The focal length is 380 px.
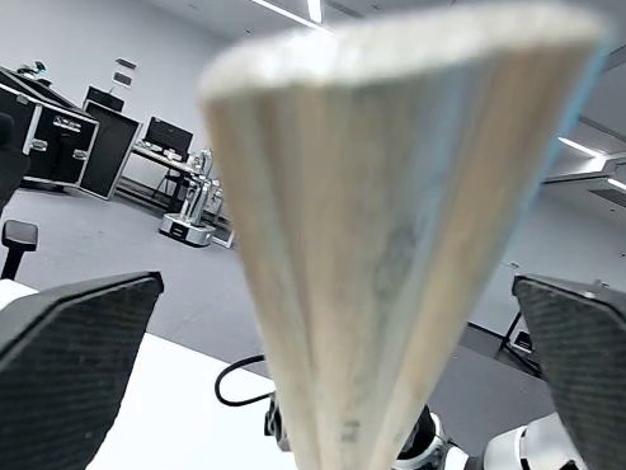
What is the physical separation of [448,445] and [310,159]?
42.9 centimetres

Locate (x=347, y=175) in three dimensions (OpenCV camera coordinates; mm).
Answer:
(7, -11, 74)

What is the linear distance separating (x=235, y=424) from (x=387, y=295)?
1.841 feet

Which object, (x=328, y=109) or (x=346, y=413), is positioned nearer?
(x=328, y=109)

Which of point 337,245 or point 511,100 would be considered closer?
point 511,100

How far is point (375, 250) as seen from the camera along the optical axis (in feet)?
0.25

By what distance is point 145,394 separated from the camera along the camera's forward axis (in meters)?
0.55

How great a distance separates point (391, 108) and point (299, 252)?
4.1 centimetres

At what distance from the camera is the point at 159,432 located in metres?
0.49

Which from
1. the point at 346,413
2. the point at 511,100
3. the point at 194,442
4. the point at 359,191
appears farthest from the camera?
the point at 194,442

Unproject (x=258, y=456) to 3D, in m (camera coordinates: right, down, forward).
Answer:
(-0.074, 0.303, 0.514)

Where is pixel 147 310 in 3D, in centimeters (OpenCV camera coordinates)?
(-3.7, 1.7, 8.7)

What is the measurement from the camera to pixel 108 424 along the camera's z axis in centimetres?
7.3

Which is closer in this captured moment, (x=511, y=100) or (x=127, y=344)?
(x=511, y=100)

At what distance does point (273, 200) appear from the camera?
0.255 feet

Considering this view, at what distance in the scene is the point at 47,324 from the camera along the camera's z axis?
0.06 meters

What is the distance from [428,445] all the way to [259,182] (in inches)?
15.09

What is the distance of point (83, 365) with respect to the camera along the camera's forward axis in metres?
0.07

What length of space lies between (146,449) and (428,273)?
51.2 cm

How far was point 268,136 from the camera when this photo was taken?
0.246 feet

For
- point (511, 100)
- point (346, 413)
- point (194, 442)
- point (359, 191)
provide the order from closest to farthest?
point (511, 100) → point (359, 191) → point (346, 413) → point (194, 442)

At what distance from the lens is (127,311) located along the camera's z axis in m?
0.08
